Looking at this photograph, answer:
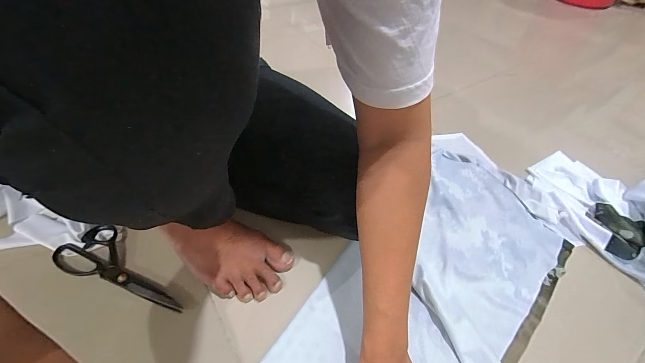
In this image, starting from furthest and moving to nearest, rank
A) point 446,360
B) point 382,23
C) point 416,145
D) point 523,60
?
point 523,60 → point 446,360 → point 416,145 → point 382,23

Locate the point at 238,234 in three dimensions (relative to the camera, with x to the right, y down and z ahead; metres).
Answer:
(-0.127, 0.080, 0.463)

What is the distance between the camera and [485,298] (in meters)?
0.456

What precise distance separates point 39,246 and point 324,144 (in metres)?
0.468

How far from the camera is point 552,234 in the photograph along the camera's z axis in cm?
55.7

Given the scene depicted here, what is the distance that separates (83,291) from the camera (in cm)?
46.2

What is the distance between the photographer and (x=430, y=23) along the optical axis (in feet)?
0.901

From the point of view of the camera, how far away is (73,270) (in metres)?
0.442

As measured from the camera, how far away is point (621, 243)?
52.9cm

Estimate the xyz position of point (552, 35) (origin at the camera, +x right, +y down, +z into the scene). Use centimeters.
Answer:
(121.4, -77.3, 160.9)

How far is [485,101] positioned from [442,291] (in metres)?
1.874

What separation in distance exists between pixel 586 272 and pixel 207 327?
23.60 inches

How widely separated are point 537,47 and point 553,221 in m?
1.552

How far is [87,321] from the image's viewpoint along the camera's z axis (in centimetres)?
43.5

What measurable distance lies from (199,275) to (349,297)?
0.218 m

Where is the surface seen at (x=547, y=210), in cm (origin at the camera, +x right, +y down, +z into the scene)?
(43.4, 5.7, 58.9)

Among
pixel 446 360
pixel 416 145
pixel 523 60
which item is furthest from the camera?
pixel 523 60

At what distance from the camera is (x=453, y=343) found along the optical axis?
41.0cm

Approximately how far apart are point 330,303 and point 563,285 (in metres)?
0.388

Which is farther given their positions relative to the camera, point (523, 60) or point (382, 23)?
point (523, 60)

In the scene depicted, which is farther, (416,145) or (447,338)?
(447,338)

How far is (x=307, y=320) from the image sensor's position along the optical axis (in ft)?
1.380

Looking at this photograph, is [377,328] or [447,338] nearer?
[377,328]
